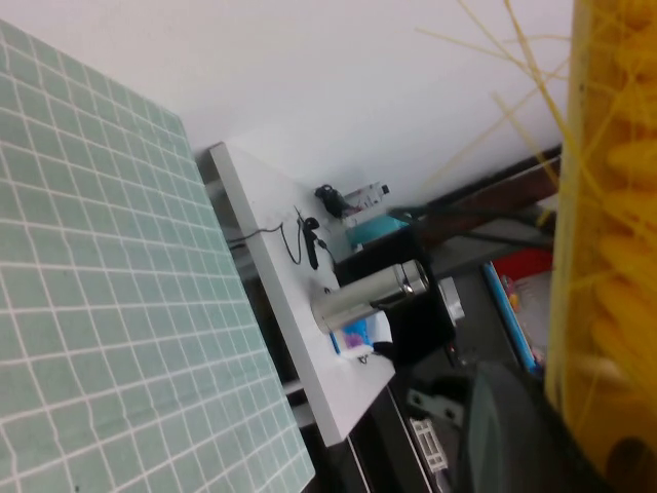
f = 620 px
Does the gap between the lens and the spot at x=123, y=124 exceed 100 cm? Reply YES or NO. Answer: NO
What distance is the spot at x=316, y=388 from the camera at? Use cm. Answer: Approx. 101.6 cm
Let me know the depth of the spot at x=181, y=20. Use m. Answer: Approx. 0.816 m
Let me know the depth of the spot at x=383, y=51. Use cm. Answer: Approx. 111.8 cm
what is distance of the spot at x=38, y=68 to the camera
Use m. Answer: Approx. 0.720 m
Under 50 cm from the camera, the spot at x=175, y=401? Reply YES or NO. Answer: NO
